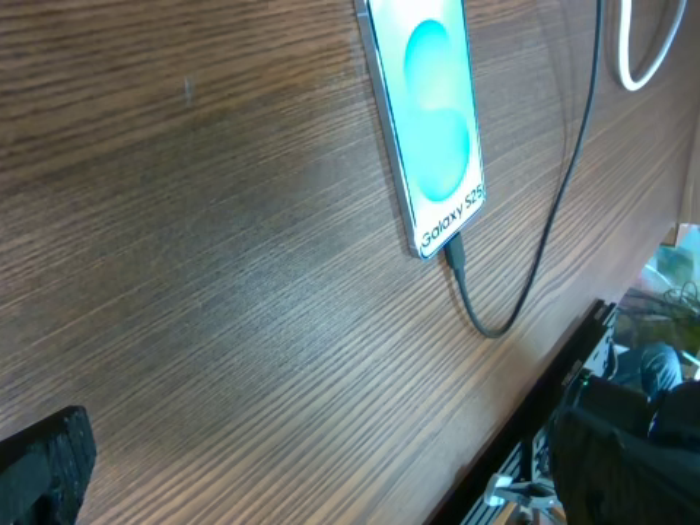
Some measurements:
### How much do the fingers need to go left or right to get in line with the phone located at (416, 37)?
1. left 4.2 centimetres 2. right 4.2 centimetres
2. right 4.2 centimetres

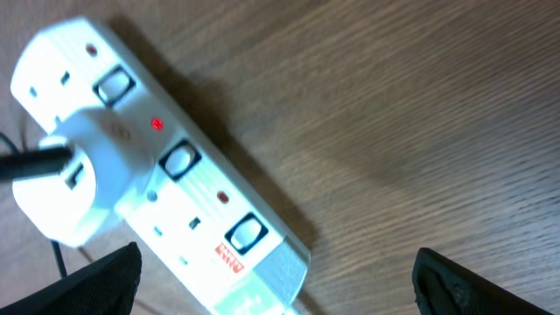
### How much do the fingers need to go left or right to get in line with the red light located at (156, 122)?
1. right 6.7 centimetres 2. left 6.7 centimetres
2. left 6.7 centimetres

